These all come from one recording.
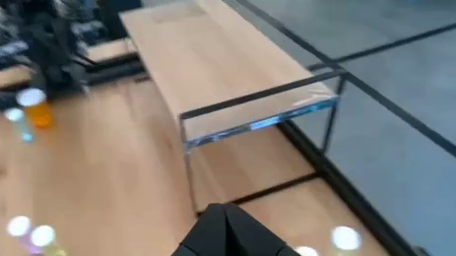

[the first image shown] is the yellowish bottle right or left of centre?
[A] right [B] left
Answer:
B
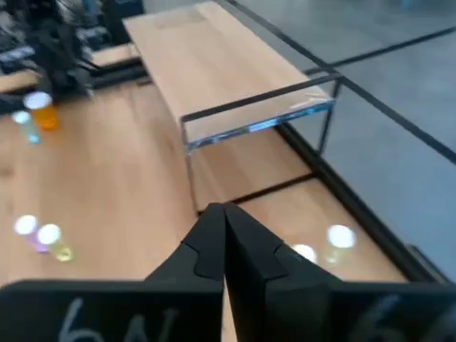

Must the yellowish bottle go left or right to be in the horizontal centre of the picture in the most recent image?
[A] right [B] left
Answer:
A
